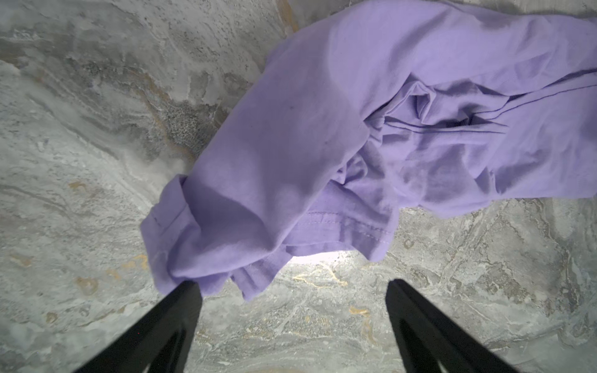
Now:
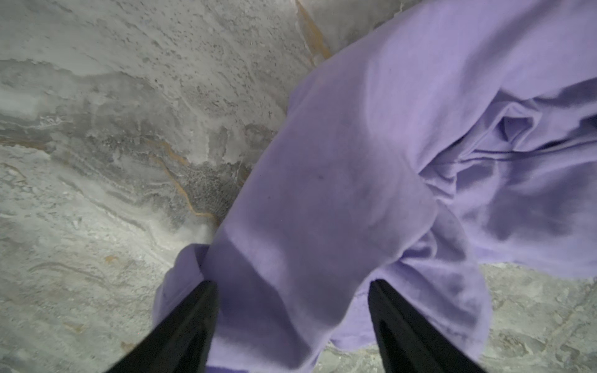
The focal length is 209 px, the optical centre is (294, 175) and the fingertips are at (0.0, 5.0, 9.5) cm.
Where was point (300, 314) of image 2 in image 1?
[270, 214]
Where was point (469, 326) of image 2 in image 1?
[384, 223]
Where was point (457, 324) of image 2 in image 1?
[377, 222]
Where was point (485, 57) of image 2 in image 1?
[403, 47]
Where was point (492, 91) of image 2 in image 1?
[407, 72]
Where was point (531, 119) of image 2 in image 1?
[429, 95]
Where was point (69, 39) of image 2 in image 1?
out of view
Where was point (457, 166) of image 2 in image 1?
[385, 126]
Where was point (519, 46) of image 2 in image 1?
[422, 43]
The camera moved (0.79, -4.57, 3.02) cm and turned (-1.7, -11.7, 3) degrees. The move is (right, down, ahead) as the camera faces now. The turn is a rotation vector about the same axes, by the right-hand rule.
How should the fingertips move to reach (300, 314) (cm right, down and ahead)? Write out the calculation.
Match in image 1: (270, 214)
Lens distortion: small
Corrected for the turn = (270, 214) rotated by (1.7, 11.7, -3) degrees = (315, 208)
Shift in y = 208 - 314 = -106 px
Pixels from centre = 208 - 175 = 33 px
Depth = (focal length · move down - pixels from centre · move ahead) / shift = (209 · (-4.57) - 33 · 3.02) / (-106) = (-955.13 - 99.66) / (-106) = -1054.79 / (-106) = 10.0 cm
Right of the camera ≈ 0.3 cm
Down from the camera ≈ 6.3 cm
From the fingertips = (right, down, depth) - fingertips = (0.3, 6.3, 10.0) - (0.0, 5.0, 9.5) = (0.3, 1.3, 0.5) cm
If I closed now, would that point be between the fingertips? maybe
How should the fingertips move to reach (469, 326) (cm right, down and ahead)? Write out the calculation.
Match in image 1: (384, 223)
Lens distortion: small
Corrected for the turn = (384, 223) rotated by (1.7, 11.7, -3) degrees = (442, 215)
Shift in y = 215 - 326 = -111 px
Pixels from centre = 215 - 175 = 40 px
Depth = (focal length · move down - pixels from centre · move ahead) / shift = (209 · (-4.57) - 40 · 3.02) / (-111) = (-955.13 - 120.8) / (-111) = -1075.93 / (-111) = 9.7 cm
Right of the camera ≈ 8.2 cm
Down from the camera ≈ 6.6 cm
From the fingertips = (right, down, depth) - fingertips = (8.2, 6.6, 9.7) - (0.0, 5.0, 9.5) = (8.2, 1.6, 0.2) cm
If I closed now, would that point be between the fingertips? no
